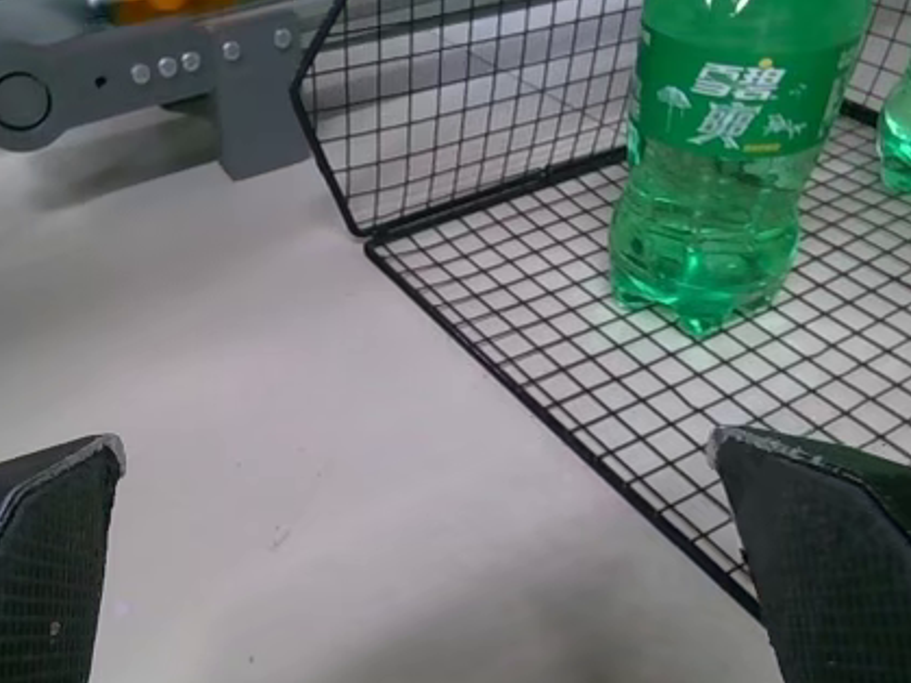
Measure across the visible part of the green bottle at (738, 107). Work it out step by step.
Real span ≈ 5.8 cm
Edge pixels: (631, 92), (834, 121)
Span in the image = √((834 - 631)² + (121 - 92)²) = 205 px
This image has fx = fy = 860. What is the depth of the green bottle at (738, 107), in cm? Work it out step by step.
Distance from the camera = focal length × real span / span in the image = 860 × 5.8 / 205 = 24.3 cm
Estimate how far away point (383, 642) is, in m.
0.206
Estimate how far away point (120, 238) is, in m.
0.357
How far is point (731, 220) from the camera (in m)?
0.267
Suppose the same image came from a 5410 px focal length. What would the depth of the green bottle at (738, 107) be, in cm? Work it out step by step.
Distance from the camera = focal length × real span / span in the image = 5410 × 5.8 / 205 = 153.1 cm
